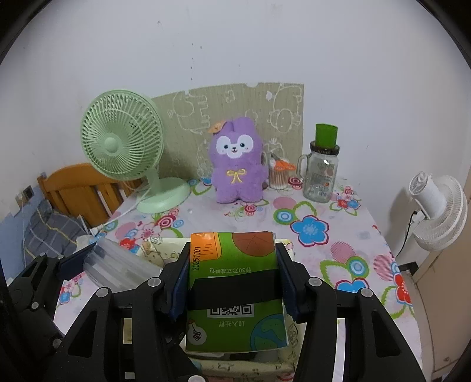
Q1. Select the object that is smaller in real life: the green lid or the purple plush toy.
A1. the green lid

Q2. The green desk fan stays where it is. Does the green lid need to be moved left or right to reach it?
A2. left

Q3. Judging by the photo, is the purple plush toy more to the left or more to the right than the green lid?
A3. left

